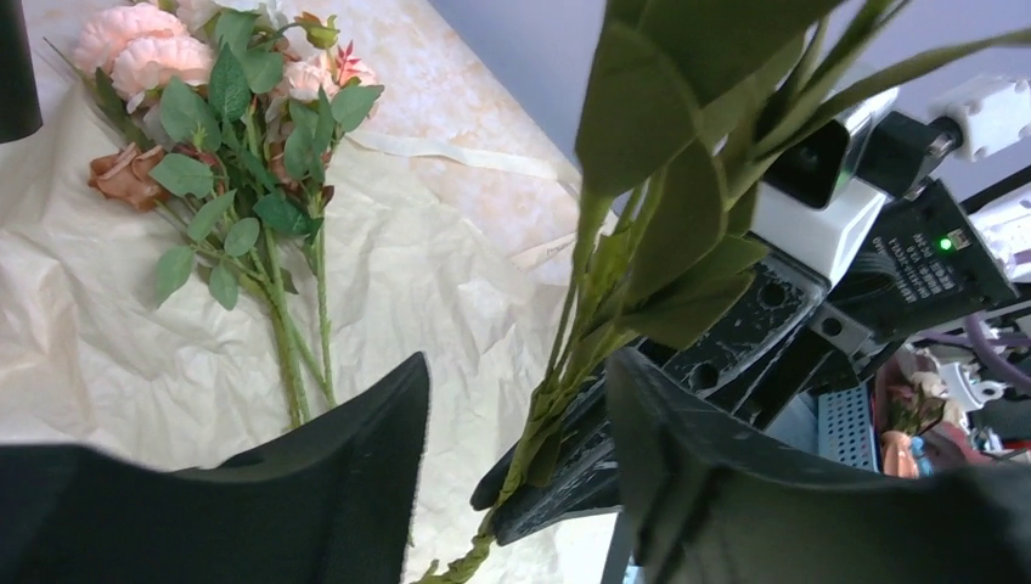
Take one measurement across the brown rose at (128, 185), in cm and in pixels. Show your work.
Physical size ~ 3.6 cm
Endpoints: (123, 150), (131, 206)
Size in the image = sqrt((131 - 123)**2 + (206 - 150)**2) = 57 px
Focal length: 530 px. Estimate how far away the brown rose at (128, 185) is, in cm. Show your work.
Depth = focal length * physical size / size in the image = 530 * 3.6 / 57 = 33.5 cm
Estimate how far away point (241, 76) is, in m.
0.388
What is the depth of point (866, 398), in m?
0.805
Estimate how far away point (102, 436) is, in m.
0.285
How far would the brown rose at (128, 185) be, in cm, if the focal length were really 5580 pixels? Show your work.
Depth = focal length * physical size / size in the image = 5580 * 3.6 / 57 = 352.4 cm
